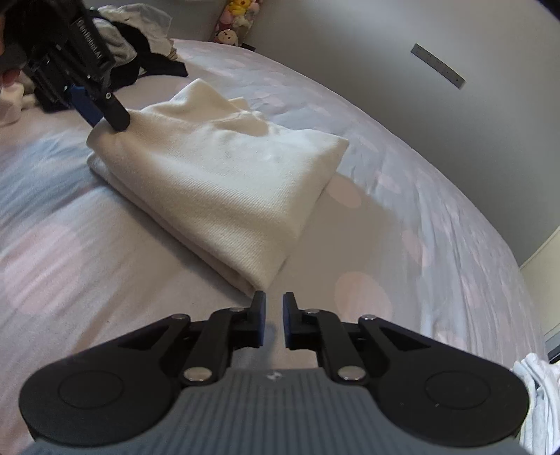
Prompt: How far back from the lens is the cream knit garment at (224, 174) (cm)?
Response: About 20.3 centimeters.

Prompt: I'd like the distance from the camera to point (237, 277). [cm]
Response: About 18.4 centimeters.

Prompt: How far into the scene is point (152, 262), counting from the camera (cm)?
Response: About 17.0 centimeters.

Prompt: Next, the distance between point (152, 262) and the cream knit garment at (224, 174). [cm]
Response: About 8.8 centimeters.

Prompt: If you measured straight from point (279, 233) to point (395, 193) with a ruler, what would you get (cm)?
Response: About 36.9 centimeters.

